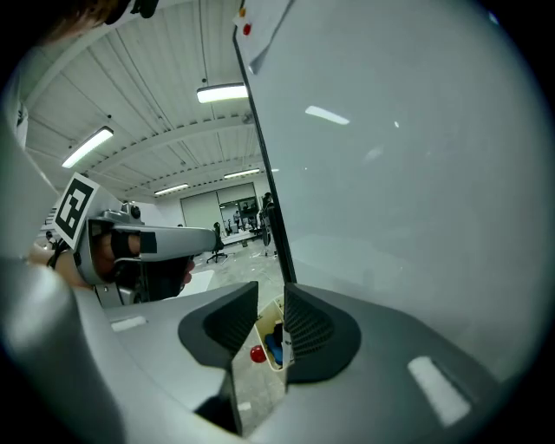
depth from camera for point (242, 234)
Report lengths in feet. Roughly is fine. Leave out the unit. Answer: 15
Determine whether point (364, 150) is positioned at a distance of less than 0.5 feet from the camera. True or false? Answer: True.
If you measured straight from point (168, 171) to point (364, 150) with a ruler, what would you get? Report lengths in feet. Roughly is fine. Leave out the unit. Answer: 14
what depth is point (168, 171) at
Report lengths in feet. Roughly is fine. Leave out the unit. Answer: 10
